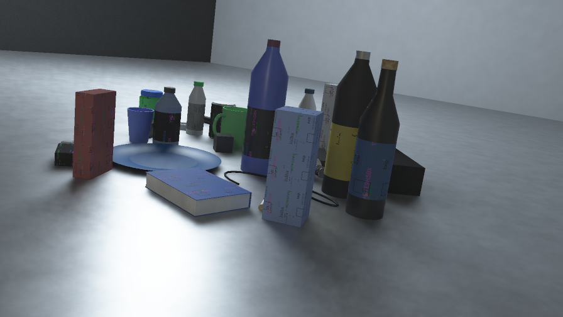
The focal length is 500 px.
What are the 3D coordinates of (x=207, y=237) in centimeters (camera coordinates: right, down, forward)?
(-11.4, 12.2, 76.7)

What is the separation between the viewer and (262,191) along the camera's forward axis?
3.410 ft

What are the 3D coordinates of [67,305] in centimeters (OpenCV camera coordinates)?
(-23.2, 16.0, 53.7)

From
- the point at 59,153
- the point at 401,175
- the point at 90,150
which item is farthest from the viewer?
the point at 401,175

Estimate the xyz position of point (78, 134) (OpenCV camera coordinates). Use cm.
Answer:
(-38.9, -4.5, 94.9)

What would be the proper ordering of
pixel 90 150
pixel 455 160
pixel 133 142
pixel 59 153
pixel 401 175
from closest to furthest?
pixel 90 150 → pixel 59 153 → pixel 401 175 → pixel 133 142 → pixel 455 160

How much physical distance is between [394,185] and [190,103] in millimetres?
681

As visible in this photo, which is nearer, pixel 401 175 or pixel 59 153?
pixel 59 153

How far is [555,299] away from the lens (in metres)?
0.709

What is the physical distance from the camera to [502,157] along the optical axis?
6.069 feet

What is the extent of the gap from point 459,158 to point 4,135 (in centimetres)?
139.2

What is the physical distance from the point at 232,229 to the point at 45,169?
44.7 cm

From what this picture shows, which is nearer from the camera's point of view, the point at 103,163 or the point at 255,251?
the point at 255,251

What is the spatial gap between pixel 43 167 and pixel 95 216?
11.61 inches

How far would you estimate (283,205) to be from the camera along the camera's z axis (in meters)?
0.860

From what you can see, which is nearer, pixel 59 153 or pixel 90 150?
pixel 90 150

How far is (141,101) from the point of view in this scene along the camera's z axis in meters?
1.473

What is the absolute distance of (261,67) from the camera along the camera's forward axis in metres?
1.119

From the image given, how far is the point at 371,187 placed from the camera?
0.934m

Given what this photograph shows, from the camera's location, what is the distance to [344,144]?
3.413 feet

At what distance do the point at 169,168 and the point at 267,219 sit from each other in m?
0.332

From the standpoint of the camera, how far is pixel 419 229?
93.3 cm

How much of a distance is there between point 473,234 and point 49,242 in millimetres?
732
